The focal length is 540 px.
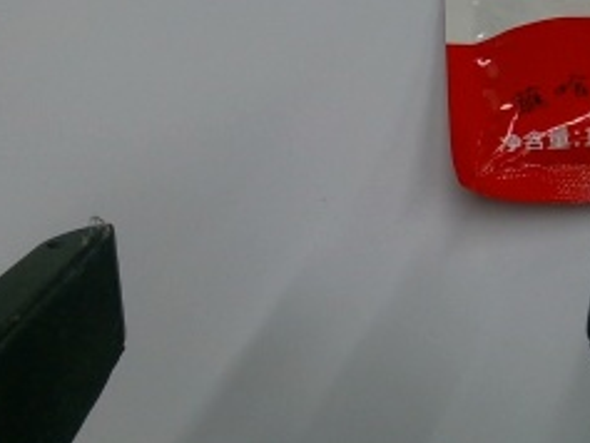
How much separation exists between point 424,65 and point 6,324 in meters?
0.160

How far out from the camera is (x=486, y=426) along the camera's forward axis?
126mm

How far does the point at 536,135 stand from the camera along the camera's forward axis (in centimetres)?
14.8

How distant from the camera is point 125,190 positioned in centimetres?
17.3

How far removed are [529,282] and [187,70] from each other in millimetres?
136

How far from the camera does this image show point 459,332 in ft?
0.452

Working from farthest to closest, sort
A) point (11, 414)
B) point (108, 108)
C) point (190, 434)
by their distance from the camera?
1. point (108, 108)
2. point (190, 434)
3. point (11, 414)

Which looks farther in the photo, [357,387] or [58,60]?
[58,60]

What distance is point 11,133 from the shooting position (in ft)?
0.630

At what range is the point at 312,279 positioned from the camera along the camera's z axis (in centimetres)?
15.0

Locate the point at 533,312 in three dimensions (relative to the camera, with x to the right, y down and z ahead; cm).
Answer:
(6.1, 2.3, 13.8)

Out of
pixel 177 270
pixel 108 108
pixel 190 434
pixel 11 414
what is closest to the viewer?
pixel 11 414

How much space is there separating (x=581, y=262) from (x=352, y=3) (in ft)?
0.416

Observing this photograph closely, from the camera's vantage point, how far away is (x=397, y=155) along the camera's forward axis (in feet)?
0.552

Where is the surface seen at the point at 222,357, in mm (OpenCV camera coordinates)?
(-19, 35, 141)

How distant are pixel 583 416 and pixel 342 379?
5.6 cm

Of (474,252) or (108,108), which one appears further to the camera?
(108,108)

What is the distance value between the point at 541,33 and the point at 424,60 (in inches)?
1.49

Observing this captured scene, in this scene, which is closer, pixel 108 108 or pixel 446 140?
pixel 446 140

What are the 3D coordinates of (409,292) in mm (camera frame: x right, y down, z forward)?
(31, 19, 145)

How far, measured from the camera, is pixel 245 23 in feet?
0.684

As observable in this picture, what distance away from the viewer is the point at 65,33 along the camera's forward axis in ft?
0.714
